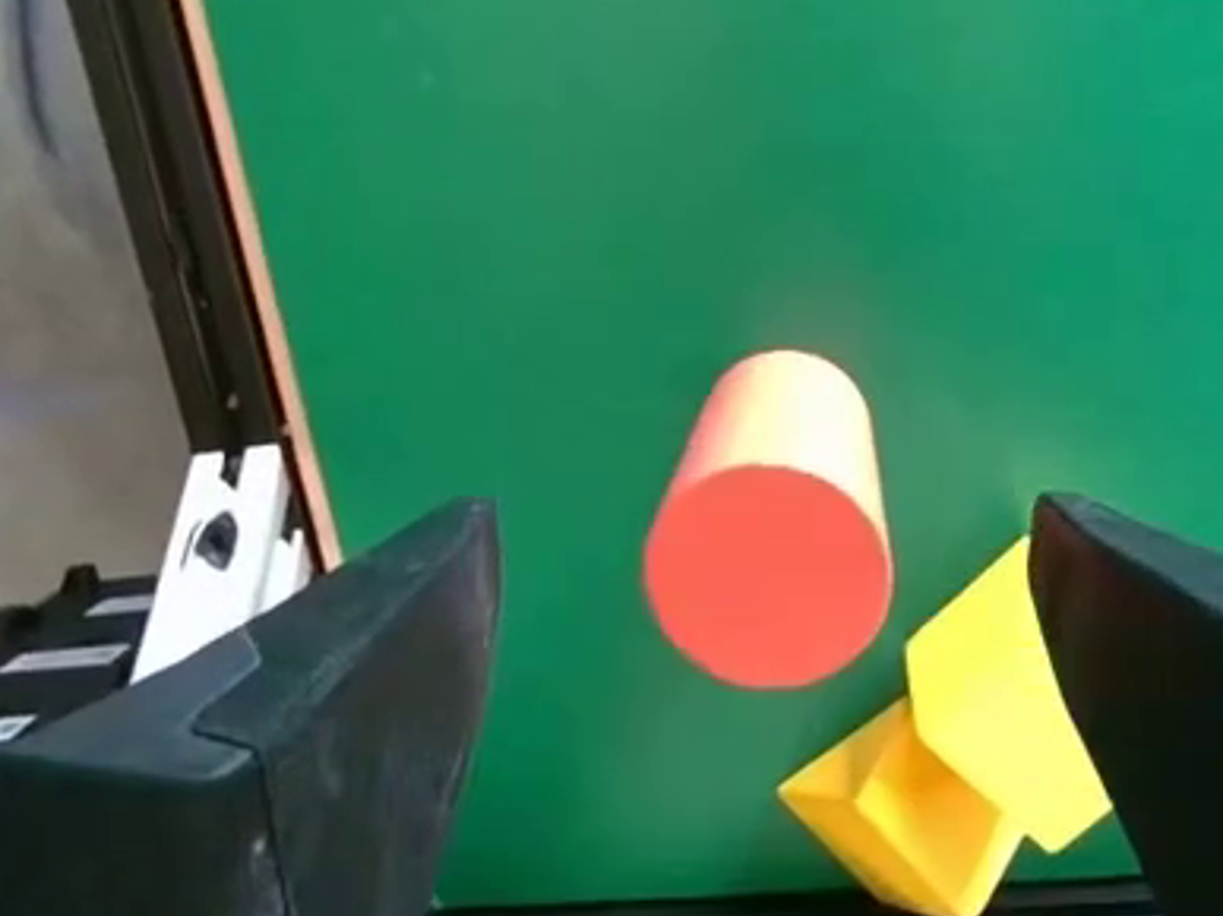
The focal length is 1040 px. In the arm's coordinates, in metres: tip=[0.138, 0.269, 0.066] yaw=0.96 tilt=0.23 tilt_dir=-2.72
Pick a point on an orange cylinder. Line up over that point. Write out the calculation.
Orange cylinder: at (763, 551)
Going straight down, the gripper lands at: (796, 492)
Gap right in the picture ~ -0.003 m
Gap up in the picture ~ -0.007 m
Picture right, in the arm's axes = (cos(yaw), sin(yaw)) = (cos(0.96), sin(0.96)) = (0.574, 0.819)
Picture up, in the arm's axes = (-sin(yaw), cos(yaw)) = (-0.819, 0.574)
Move = gap right * picture right + gap up * picture up = -0.003 * (0.574, 0.819) + (-0.007) * (-0.819, 0.574) = (0.004, -0.006) m
Goal = tip + move = (0.138, 0.269) + (0.004, -0.006) = (0.142, 0.263) m
Length of the move = sqrt(0.004**2 + (-0.006)**2) = 0.007 m
Lined up before moving (within 0.02 m)? 0.007 < 0.02, so yes
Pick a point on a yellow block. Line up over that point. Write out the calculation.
Yellow block: at (952, 731)
Going straight down, the gripper lands at: (796, 492)
Gap right in the picture ~ 0.022 m
Gap up in the picture ~ -0.048 m
Picture right, in the arm's axes = (cos(yaw), sin(yaw)) = (cos(0.96), sin(0.96)) = (0.574, 0.819)
Picture up, in the arm's axes = (-sin(yaw), cos(yaw)) = (-0.819, 0.574)
Move = gap right * picture right + gap up * picture up = 0.022 * (0.574, 0.819) + (-0.048) * (-0.819, 0.574) = (0.052, -0.010) m
Goal = tip + move = (0.138, 0.269) + (0.052, -0.010) = (0.190, 0.259) m
Length of the move = sqrt(0.052**2 + (-0.010)**2) = 0.053 m
Lined up before moving (within 0.02 m)? 0.053 >= 0.02, so no
